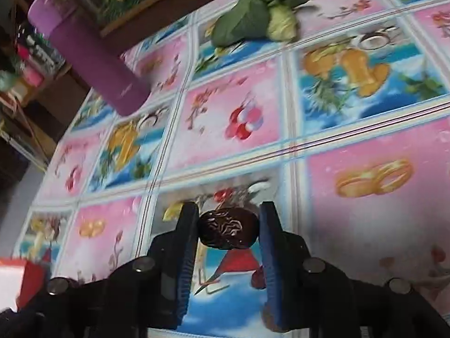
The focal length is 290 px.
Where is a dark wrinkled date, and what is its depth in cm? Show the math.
Location: (223, 228)
Edges: (228, 207), (228, 249)
Apparent size = 249 − 207 = 42 px
True size ≈ 1.8 cm
Depth = focal length × true size ÷ apparent size = 290 × 1.8 ÷ 42 = 12.4 cm
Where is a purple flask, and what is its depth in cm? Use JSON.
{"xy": [54, 13], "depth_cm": 29.6}
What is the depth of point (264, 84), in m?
0.296
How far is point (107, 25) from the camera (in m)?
1.306
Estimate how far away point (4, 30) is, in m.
1.626
